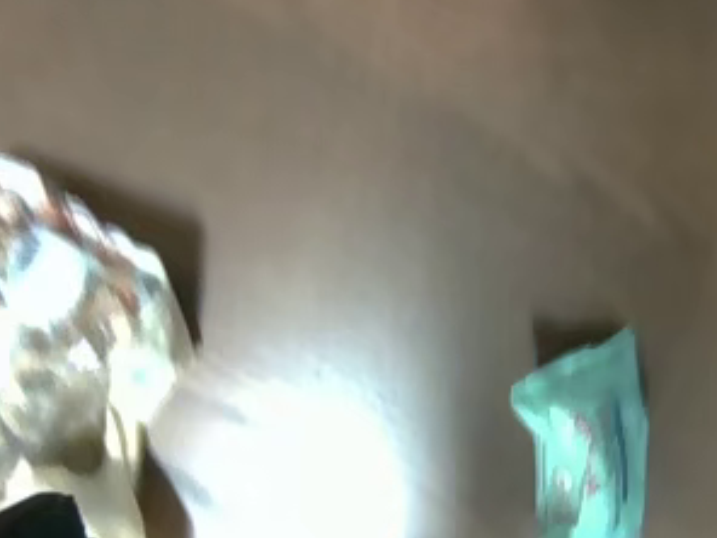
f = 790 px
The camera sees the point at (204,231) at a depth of 16 inches.
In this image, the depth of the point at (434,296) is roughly 16 inches.
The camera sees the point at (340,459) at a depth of 17 inches.
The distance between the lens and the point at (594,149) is 15 inches.
